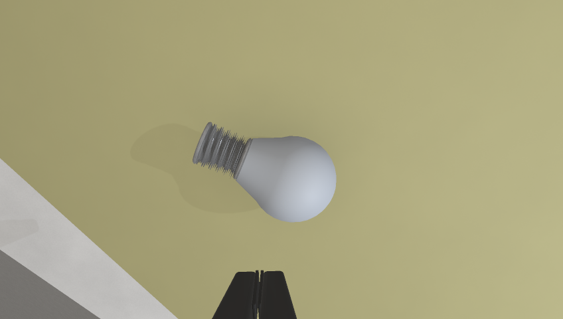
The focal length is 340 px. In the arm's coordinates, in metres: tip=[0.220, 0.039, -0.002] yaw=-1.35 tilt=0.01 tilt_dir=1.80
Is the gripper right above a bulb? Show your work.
Bulb: pixel (273, 171)
Going straight down, the gripper lands at: (269, 191)
Offset right in the picture ≈ 0.002 m
Offset up in the picture ≈ 0.011 m
Picture right, in the arm's axes = (cos(yaw), sin(yaw)) = (cos(-1.35), sin(-1.35)) = (0.219, -0.976)
Picture up, in the arm's axes = (-sin(yaw), cos(yaw)) = (0.976, 0.219)
Move = offset right × picture right + offset up × picture up = 0.002 × (0.219, -0.976) + 0.011 × (0.976, 0.219) = (0.011, 0.000) m
Target = tip + move = (0.220, 0.039) + (0.011, 0.000) = (0.231, 0.039) m
Distance to move = √(0.011² + 0.000²) = 0.011 m
Lined up (within 0.02 m)? 0.011 < 0.02, so yes
